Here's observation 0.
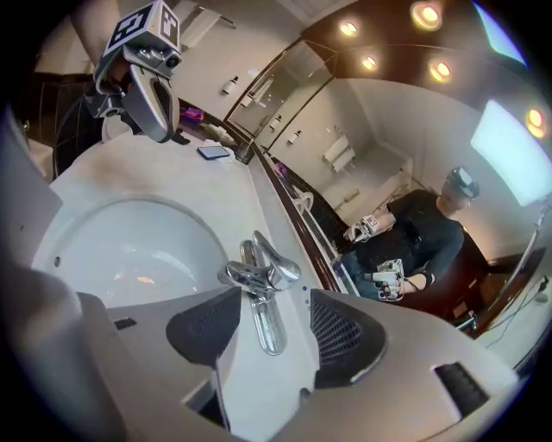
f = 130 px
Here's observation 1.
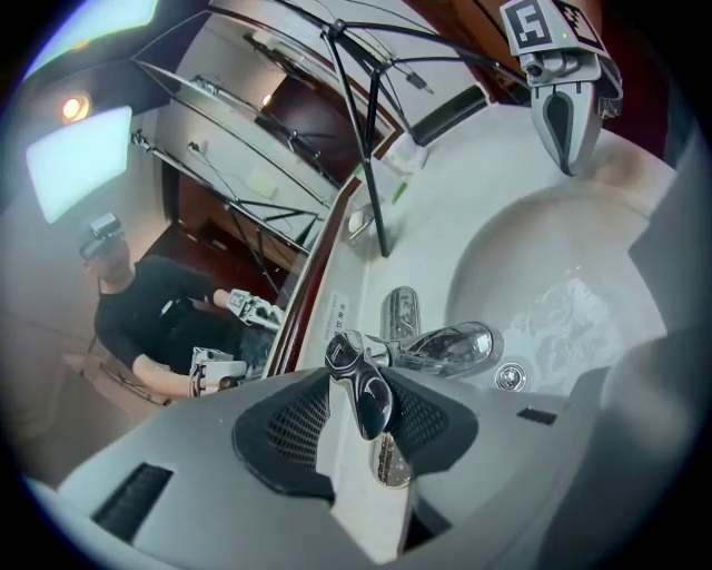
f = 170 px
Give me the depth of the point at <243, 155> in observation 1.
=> About 1.9 feet
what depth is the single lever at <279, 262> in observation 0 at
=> About 0.7 feet
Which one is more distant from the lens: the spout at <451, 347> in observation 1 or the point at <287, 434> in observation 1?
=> The spout at <451, 347> in observation 1
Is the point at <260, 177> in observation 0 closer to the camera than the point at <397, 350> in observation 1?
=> No
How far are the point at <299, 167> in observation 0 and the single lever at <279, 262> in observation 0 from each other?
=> About 5.1 feet
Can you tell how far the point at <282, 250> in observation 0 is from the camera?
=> About 1.3 feet
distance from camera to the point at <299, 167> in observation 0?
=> About 5.0 feet
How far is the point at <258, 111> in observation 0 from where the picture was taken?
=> About 3.5 feet
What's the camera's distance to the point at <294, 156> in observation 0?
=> About 4.6 feet
